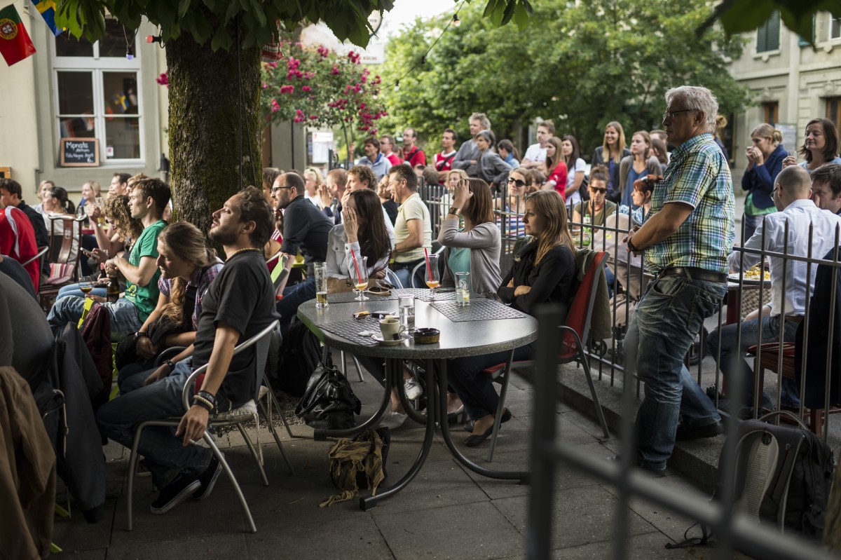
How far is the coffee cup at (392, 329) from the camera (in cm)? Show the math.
Endpoints: (391, 315), (391, 341)
True span ≈ 12.7 cm
Apparent span = 341 − 315 = 26 px
Focal length ≈ 830 px
Distance from the camera = focal length × true span ÷ apparent span = 830 × 12.7 ÷ 26 = 405.4 cm
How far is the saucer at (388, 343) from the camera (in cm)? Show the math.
Endpoints: (370, 337), (408, 342)
True span ≈ 18.4 cm
Apparent span = √((408 − 370)² + (342 − 337)²) = 38 px
Distance from the camera = focal length × true span ÷ apparent span = 830 × 18.4 ÷ 38 = 401.9 cm
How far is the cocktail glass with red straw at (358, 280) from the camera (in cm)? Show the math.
Endpoints: (353, 249), (359, 300)
True span ≈ 34.2 cm
Apparent span = √((359 − 353)² + (300 − 249)²) = 51 px
Distance from the camera = focal length × true span ÷ apparent span = 830 × 34.2 ÷ 51 = 556.6 cm
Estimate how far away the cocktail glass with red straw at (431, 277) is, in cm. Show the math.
Endpoints: (432, 255), (431, 295)
True span ≈ 26.6 cm
Apparent span = √((432 − 431)² + (295 − 255)²) = 40 px
Distance from the camera = focal length × true span ÷ apparent span = 830 × 26.6 ÷ 40 = 552.0 cm
